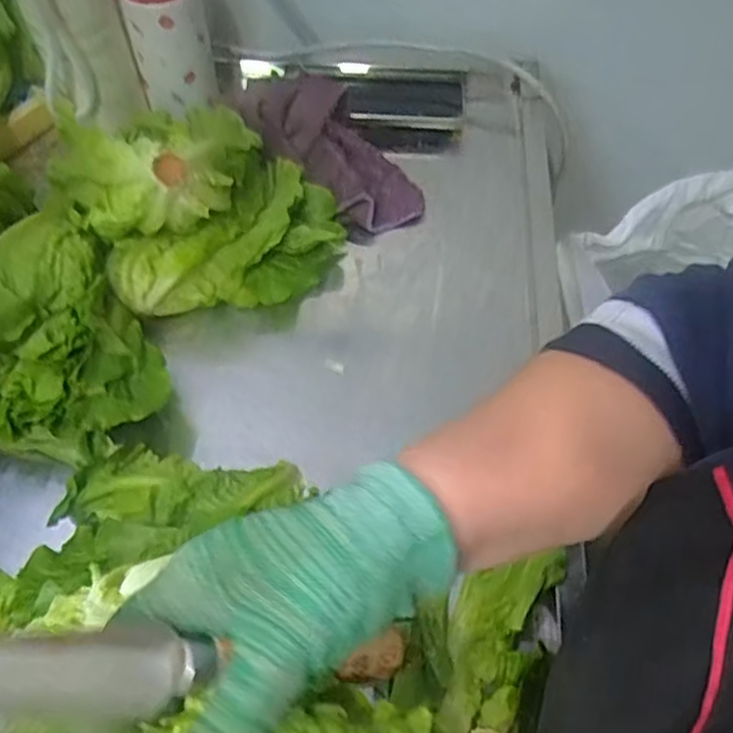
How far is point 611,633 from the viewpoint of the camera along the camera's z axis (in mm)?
264

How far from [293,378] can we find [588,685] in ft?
1.057

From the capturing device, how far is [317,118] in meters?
0.623

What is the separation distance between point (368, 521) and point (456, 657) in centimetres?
21.3

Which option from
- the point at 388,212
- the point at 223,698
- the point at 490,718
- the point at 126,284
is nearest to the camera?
the point at 223,698

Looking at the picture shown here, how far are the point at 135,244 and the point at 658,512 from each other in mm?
409

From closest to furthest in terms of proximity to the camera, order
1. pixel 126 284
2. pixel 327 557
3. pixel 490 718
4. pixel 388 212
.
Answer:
pixel 327 557 < pixel 490 718 < pixel 126 284 < pixel 388 212

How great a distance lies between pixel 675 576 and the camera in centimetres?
24.6

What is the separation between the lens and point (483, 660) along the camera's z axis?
42.6 cm

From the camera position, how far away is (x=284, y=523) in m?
0.252

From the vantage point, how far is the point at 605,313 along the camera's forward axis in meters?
0.317

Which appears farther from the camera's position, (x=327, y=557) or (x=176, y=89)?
(x=176, y=89)

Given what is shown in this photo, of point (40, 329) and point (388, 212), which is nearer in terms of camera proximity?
point (40, 329)

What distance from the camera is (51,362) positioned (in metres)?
0.466

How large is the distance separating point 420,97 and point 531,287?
0.821 feet

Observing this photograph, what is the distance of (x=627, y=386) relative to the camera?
0.969 feet

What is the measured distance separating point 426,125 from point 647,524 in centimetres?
49.3

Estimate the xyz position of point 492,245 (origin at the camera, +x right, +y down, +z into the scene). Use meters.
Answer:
(0.109, -0.105, 0.633)

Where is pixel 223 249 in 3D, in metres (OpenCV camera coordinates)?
(-0.111, -0.091, 0.570)

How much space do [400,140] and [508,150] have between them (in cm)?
10.5

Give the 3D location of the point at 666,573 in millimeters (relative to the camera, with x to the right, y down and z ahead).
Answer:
(103, 71, 251)

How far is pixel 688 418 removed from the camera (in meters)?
0.290

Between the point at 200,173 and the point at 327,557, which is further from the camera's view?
the point at 200,173
